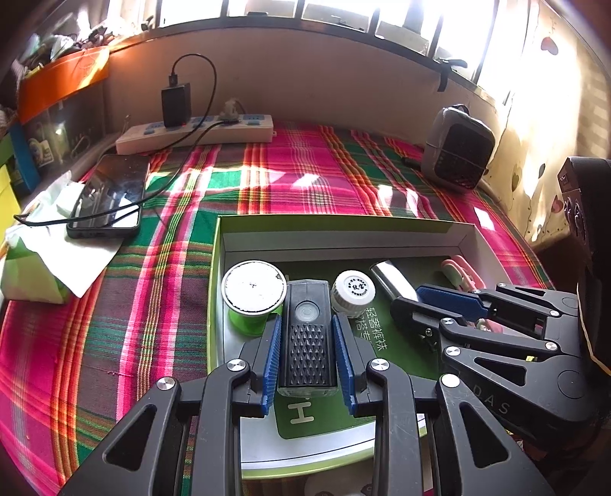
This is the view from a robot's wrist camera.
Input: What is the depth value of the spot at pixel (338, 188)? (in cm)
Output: 25.1 centimeters
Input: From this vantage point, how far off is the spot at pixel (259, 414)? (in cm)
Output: 6.4 centimeters
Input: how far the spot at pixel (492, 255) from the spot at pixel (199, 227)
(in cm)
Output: 27.2 centimeters
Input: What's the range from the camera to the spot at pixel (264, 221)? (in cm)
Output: 15.5 centimeters
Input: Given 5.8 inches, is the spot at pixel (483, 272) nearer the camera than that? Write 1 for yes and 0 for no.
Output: 0
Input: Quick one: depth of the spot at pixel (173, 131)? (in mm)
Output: 269 millimeters
